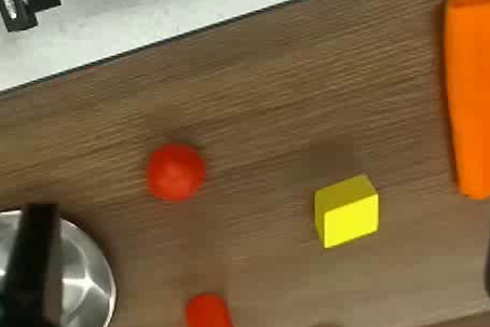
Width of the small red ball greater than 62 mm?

nope

